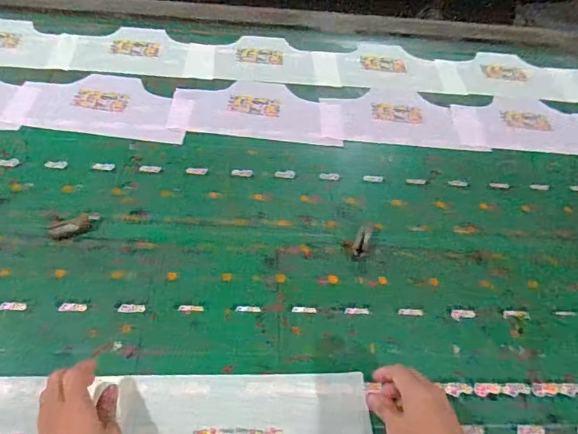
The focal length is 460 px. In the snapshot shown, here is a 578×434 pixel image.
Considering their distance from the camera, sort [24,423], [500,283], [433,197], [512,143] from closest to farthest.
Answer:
[24,423]
[500,283]
[433,197]
[512,143]

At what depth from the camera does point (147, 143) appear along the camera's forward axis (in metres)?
0.789

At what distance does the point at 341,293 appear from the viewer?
669 mm

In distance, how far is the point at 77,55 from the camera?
2.972 ft

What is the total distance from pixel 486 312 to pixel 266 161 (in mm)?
408

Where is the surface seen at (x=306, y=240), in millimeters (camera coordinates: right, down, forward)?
(26, 35, 711)

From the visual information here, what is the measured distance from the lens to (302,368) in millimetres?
595

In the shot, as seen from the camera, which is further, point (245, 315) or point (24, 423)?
point (245, 315)

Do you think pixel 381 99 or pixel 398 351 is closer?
pixel 398 351

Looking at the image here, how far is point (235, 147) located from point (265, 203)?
130 mm

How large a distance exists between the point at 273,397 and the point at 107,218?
1.175 feet

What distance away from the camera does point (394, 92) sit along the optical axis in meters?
0.946

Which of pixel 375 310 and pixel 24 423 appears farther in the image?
pixel 375 310

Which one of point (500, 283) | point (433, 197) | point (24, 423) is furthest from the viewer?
point (433, 197)

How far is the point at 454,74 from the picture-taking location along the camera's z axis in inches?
40.15

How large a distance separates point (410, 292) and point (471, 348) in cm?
10.4

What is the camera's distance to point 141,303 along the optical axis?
619 millimetres

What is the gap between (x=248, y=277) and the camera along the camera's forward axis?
0.656 metres

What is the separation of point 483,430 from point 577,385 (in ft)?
0.492

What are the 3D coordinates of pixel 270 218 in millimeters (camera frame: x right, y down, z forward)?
(-29, 3, 729)

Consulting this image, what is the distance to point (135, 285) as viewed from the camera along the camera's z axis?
2.083 feet

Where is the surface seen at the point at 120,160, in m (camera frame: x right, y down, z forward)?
(-0.283, -0.094, 0.762)

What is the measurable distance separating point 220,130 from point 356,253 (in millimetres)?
337
